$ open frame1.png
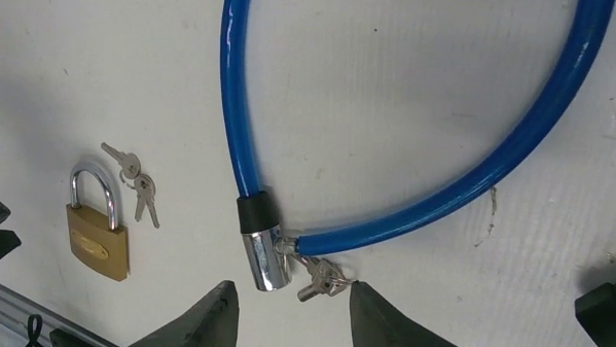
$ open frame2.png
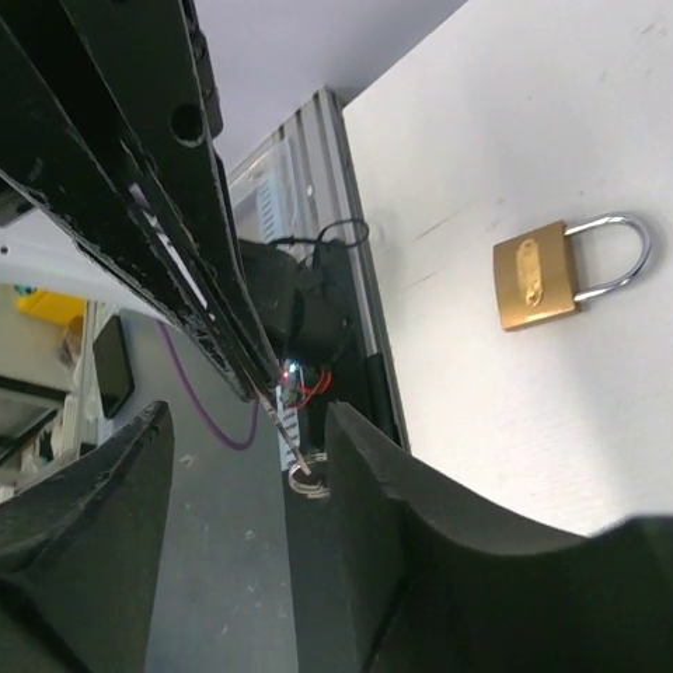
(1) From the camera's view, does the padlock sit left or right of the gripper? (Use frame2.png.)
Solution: right
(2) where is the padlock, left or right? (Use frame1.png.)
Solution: left
